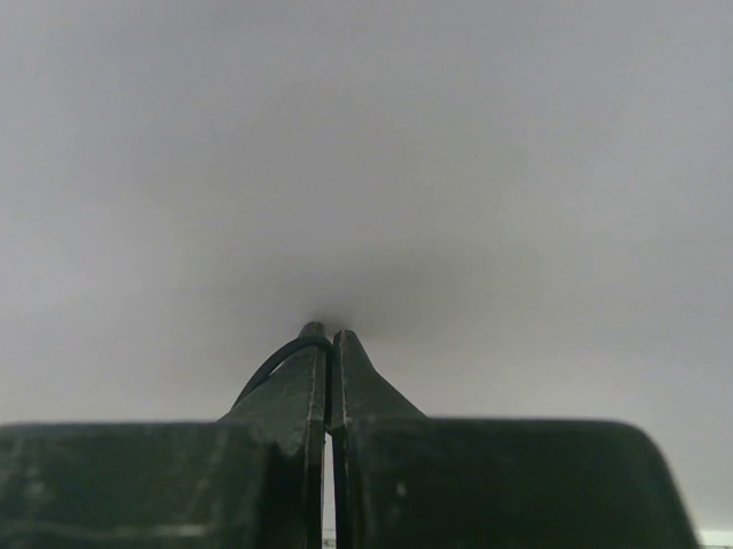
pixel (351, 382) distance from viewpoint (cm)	10.0
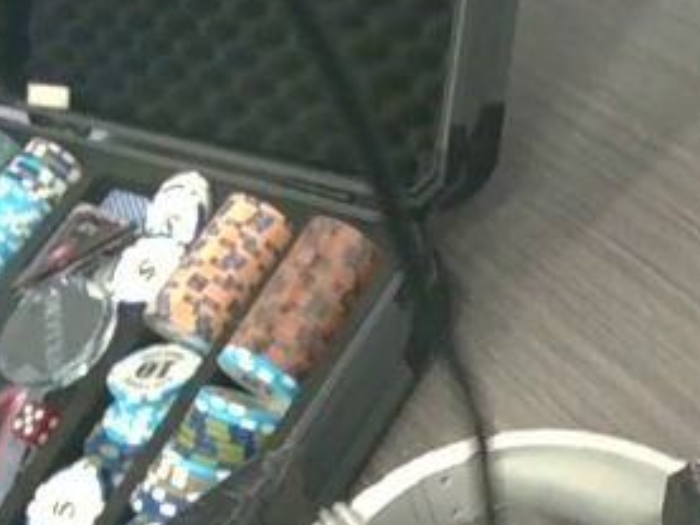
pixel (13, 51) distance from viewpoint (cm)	66.7
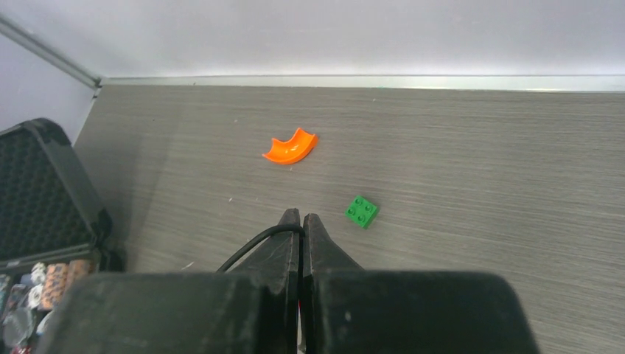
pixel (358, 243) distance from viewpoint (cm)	42.0
